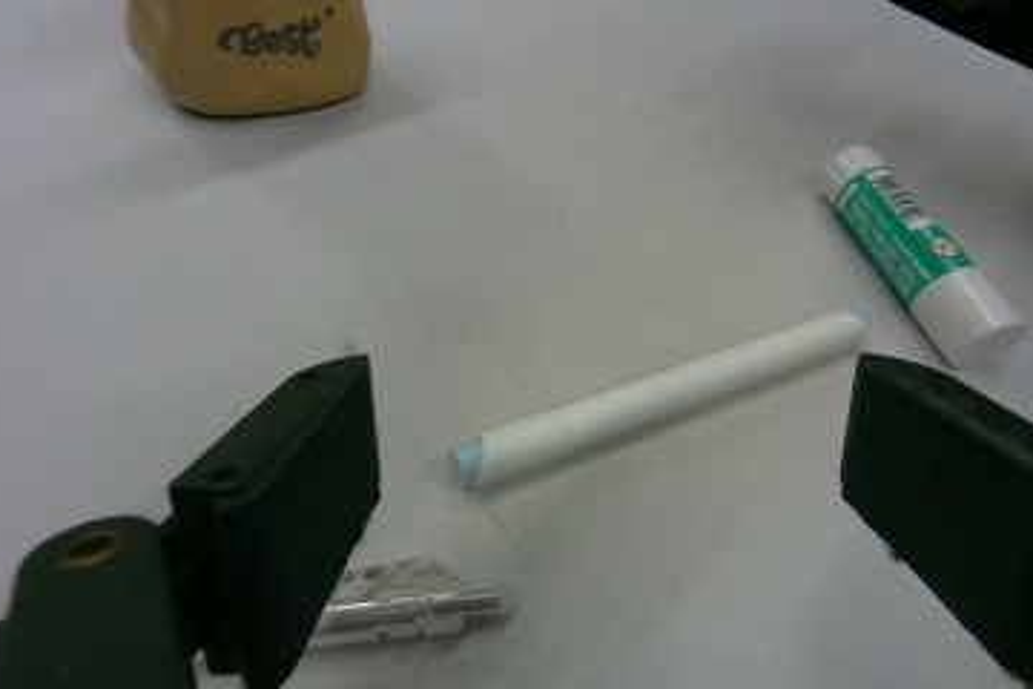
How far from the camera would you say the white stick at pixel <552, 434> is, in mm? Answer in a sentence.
The white stick at pixel <552, 434> lies at roughly 163 mm from the camera.
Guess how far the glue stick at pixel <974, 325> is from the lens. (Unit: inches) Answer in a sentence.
The range from the camera to the glue stick at pixel <974, 325> is 8.1 in.
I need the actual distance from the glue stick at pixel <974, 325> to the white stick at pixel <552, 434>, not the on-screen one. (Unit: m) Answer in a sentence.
From the glue stick at pixel <974, 325> to the white stick at pixel <552, 434> it is 0.149 m.
